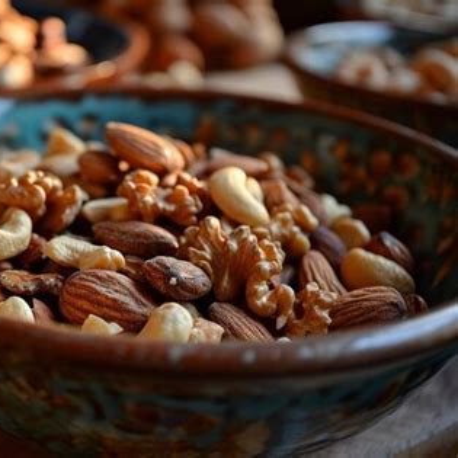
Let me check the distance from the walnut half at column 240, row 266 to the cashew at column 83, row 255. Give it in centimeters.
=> around 3.8 cm
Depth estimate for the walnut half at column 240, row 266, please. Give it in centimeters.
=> around 28.9 cm
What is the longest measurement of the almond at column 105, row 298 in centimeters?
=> around 2.1 cm
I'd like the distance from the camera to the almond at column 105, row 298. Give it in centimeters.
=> around 27.4 cm
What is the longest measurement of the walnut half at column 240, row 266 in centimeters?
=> around 3.1 cm
